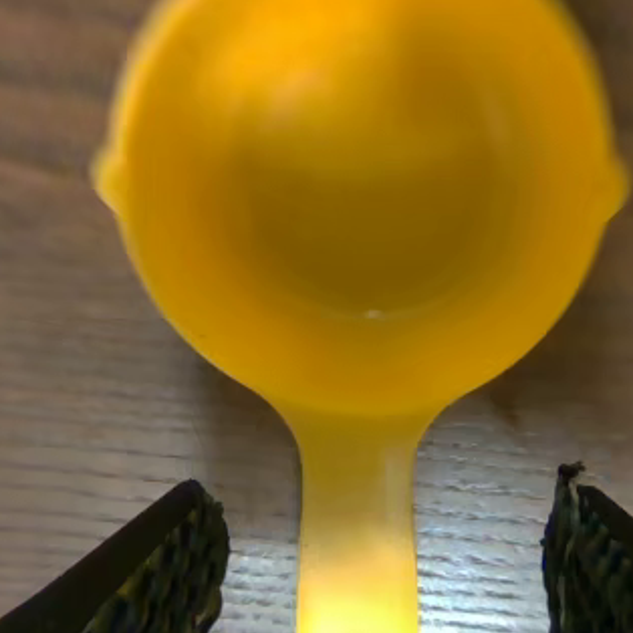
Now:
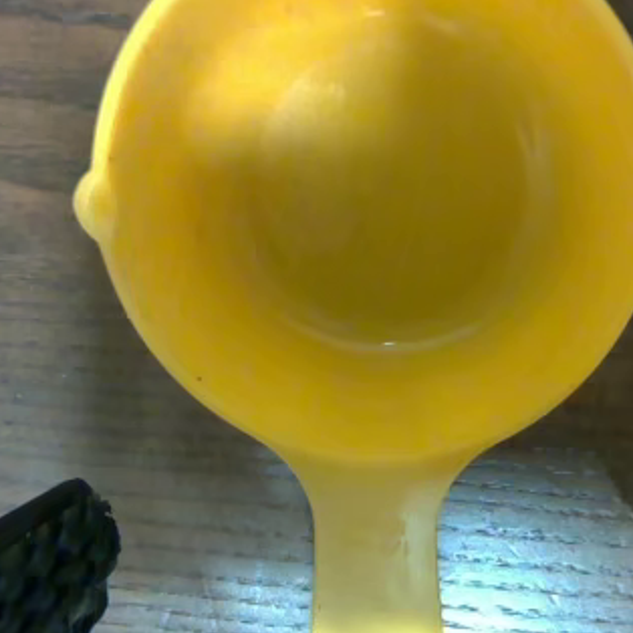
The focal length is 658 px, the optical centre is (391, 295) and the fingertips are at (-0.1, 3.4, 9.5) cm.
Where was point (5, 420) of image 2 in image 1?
[15, 384]
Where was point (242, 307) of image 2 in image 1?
[238, 278]
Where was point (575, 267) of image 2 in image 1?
[535, 243]
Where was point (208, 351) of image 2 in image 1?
[209, 313]
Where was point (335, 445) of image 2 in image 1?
[323, 398]
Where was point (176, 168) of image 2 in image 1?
[183, 151]
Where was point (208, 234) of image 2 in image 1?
[209, 211]
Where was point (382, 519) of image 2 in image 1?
[362, 462]
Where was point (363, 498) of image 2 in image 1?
[347, 444]
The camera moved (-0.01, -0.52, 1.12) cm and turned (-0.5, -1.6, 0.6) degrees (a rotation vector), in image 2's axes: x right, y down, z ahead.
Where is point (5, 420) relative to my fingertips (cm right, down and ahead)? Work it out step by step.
Same point in image 1: (15, 384)
Lens distortion: small
With the camera's turn undone = (15, 384) rotated by (0.5, 1.6, -0.6) degrees = (40, 381)
Shift in y = 381 - 420 = -39 px
Pixels from centre = 381 - 295 = 86 px
Depth = (focal length × move down - pixels from centre × move ahead) / shift = (658 × (-0.52) - 86 × 1.12) / (-39) = (-342.16 - 96.32) / (-39) = -438.48 / (-39) = 11.2 cm
Right of the camera = (x - centre x) × depth / focal length = (5 - 391) × 11.2 / 658 = -6.6 cm
Down from the camera = (y - centre y) × depth / focal length = (420 - 295) × 11.2 / 658 = 2.1 cm
Offset = (right, down, depth) - fingertips = (-6.6, 2.1, 11.2) - (-0.1, 3.4, 9.5) = (-6.5, -1.3, 1.7) cm
Between the fingers? no
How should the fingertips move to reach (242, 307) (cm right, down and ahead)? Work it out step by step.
Same point in image 1: (238, 278)
Lens distortion: small
With the camera's turn undone = (238, 278) rotated by (0.5, 1.6, -0.6) degrees = (257, 274)
Shift in y = 274 - 307 = -33 px
Pixels from centre = 274 - 295 = -21 px
Depth = (focal length × move down - pixels from centre × move ahead) / shift = (658 × (-0.52) - (-21) × 1.12) / (-33) = (-342.16 - (-23.52)) / (-33) = -318.64 / (-33) = 9.7 cm
Right of the camera = (x - centre x) × depth / focal length = (242 - 391) × 9.7 / 658 = -2.2 cm
Down from the camera = (y - centre y) × depth / focal length = (307 - 295) × 9.7 / 658 = 0.2 cm
Offset = (right, down, depth) - fingertips = (-2.2, 0.2, 9.7) - (-0.1, 3.4, 9.5) = (-2.1, -3.2, 0.2) cm
Between the fingers? no
